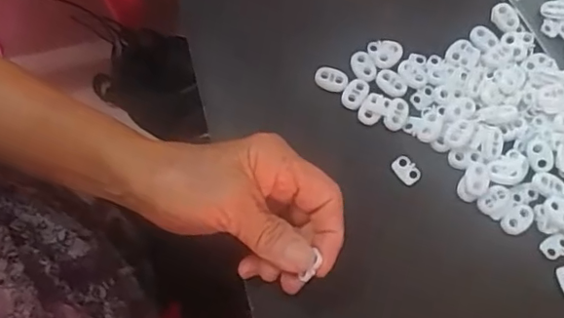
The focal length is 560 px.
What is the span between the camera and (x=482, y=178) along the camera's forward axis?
35.5 centimetres

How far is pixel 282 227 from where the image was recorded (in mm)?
306

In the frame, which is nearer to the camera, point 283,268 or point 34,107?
point 283,268

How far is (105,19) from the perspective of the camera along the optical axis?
117.4cm

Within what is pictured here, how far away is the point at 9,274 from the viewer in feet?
1.07

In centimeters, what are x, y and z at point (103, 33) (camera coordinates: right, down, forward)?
(-38.4, -26.9, 120.9)

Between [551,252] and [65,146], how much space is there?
1.004 feet

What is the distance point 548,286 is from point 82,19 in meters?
1.12

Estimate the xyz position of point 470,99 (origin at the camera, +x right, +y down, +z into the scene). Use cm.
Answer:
(12.6, -3.9, 37.6)

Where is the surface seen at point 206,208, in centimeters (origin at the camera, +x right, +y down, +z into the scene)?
(-4.0, 2.6, 29.3)

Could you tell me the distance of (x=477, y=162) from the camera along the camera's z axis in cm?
36.5

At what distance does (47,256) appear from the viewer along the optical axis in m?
0.37

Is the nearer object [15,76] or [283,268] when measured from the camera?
[283,268]

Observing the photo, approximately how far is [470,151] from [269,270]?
0.15 metres

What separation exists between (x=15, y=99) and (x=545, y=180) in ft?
1.13

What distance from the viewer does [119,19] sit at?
3.796 ft

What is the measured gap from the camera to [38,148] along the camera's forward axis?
13.71 inches

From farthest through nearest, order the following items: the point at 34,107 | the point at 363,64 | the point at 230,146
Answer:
the point at 363,64 > the point at 34,107 > the point at 230,146

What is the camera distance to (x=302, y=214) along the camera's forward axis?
1.047ft

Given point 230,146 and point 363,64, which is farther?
point 363,64

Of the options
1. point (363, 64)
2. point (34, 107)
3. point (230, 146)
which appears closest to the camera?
point (230, 146)

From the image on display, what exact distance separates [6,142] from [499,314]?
0.34m

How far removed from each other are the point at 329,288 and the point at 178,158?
0.18 metres
